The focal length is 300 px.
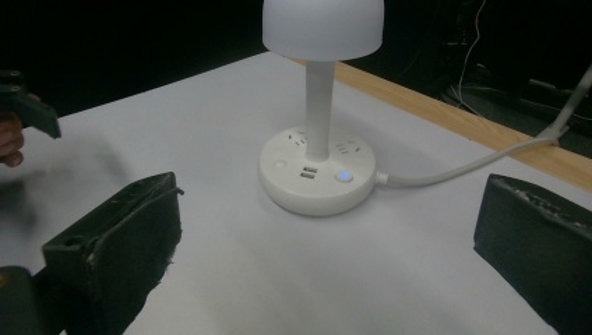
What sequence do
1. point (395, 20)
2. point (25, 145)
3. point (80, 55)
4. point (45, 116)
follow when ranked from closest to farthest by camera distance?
1. point (45, 116)
2. point (25, 145)
3. point (80, 55)
4. point (395, 20)

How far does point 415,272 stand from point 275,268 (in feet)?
0.362

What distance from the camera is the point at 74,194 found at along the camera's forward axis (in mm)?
305

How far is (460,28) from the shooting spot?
1538 millimetres

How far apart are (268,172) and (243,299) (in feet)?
0.369

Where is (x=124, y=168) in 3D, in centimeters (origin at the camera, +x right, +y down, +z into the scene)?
(-18.8, 0.0, 33.5)

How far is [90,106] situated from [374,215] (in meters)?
0.468

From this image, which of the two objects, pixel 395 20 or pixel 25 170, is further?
pixel 395 20

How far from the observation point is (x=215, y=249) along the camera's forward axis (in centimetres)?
25.6

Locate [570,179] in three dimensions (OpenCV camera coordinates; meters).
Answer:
(0.292, 0.012, 0.319)

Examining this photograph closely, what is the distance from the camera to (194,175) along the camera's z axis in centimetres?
32.5

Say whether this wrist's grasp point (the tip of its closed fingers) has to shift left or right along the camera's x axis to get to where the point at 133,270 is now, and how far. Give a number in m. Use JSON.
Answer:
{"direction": "left", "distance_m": 0.044}

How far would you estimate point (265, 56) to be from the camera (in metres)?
0.565

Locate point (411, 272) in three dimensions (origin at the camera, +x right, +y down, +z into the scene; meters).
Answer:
(0.092, 0.082, 0.238)

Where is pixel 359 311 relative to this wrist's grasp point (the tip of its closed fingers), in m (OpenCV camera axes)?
(0.037, 0.095, 0.103)

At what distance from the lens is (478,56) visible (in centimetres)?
162.3

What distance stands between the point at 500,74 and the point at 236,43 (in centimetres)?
156.8

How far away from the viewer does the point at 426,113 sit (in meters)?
0.449

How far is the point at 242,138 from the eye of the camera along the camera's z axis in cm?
37.3

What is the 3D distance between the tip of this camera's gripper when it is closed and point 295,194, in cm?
15.2

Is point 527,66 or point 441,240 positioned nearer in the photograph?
point 441,240

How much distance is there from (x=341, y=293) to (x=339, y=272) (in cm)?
1.7

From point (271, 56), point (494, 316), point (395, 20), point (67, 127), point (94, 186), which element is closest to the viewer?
point (494, 316)

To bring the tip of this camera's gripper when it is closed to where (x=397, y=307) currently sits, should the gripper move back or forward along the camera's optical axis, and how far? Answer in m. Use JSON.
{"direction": "forward", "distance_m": 0.105}

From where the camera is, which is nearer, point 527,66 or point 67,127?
point 67,127

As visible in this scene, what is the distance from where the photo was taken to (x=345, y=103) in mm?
433

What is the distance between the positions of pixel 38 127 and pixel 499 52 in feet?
6.170
